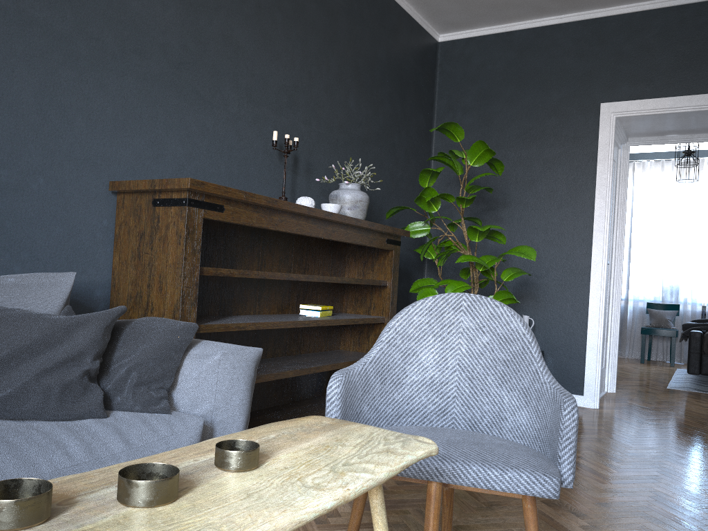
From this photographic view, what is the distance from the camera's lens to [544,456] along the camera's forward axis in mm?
1572

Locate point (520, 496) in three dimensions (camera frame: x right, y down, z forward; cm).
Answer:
(43, 57, 159)

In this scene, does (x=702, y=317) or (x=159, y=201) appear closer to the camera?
(x=159, y=201)

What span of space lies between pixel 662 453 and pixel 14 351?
317 centimetres

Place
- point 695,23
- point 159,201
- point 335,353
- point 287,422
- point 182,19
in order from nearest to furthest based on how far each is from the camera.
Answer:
point 287,422, point 159,201, point 182,19, point 335,353, point 695,23

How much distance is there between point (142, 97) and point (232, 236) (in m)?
0.79

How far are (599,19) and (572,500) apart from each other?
3733 mm

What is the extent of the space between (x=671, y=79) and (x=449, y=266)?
214 centimetres

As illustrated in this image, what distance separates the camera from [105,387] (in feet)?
5.62

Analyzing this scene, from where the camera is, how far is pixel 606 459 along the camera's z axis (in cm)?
313

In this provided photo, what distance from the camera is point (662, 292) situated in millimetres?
8409

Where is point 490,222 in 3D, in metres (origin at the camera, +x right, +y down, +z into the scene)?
(1.12, -0.43, 5.02)

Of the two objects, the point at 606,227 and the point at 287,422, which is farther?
the point at 606,227

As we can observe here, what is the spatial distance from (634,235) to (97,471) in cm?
896

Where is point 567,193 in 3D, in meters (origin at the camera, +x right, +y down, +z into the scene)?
(1.64, -0.63, 4.73)

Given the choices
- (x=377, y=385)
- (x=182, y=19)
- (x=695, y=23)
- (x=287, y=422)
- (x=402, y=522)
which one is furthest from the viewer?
(x=695, y=23)

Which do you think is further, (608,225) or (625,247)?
(625,247)

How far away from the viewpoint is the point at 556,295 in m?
4.73

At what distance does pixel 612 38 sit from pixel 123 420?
4.47 m

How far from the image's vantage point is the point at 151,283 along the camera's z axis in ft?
7.88

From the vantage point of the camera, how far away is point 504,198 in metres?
4.97

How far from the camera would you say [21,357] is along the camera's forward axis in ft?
5.09

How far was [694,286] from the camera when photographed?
323 inches
